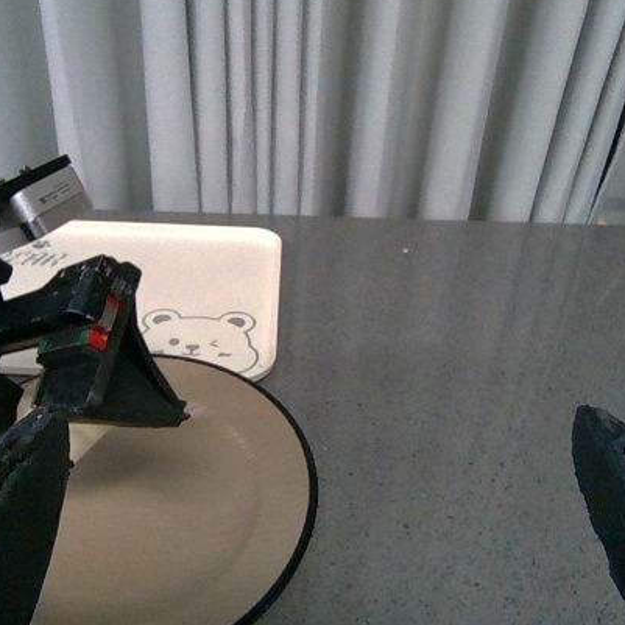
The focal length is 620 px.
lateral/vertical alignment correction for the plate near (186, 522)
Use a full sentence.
For the TCP to aim directly at the plate near (186, 522), the required in-plane correction is 4.9 cm to the left and 22.6 cm down.

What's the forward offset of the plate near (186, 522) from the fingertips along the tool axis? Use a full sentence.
The fingertips would draw even with the plate near (186, 522) after a forward move of 16.3 cm.

